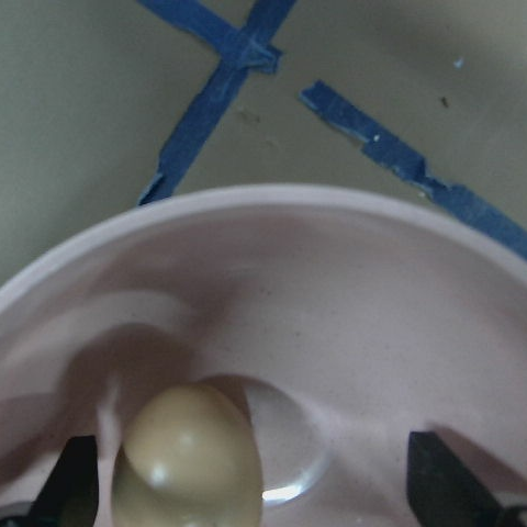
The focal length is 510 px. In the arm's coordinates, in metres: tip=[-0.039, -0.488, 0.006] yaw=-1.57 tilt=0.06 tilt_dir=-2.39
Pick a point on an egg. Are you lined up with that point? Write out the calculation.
Egg: pixel (188, 471)
Where the gripper would land: (248, 447)
Gap right in the image ≈ -0.019 m
Gap up in the image ≈ 0.007 m, after correcting for the viewing angle (in raw pixels, the point is below the landing spot)
Image right, in the arm's axes = (cos(yaw), sin(yaw)) = (cos(-1.57), sin(-1.57)) = (0.001, -1.000)
Image up, in the arm's axes = (-sin(yaw), cos(yaw)) = (1.000, 0.001)
Move = gap right * image right + gap up * image up = -0.019 * (0.001, -1.000) + 0.007 * (1.000, 0.001) = (0.007, 0.019) m
Goal = tip + move = (-0.039, -0.488) + (0.007, 0.019) = (-0.032, -0.469) m
Length of the move = sqrt(0.007^2 + 0.019^2) = 0.02025 m
Lined up (within 0.02 m)? 0.02025 >= 0.02, so no
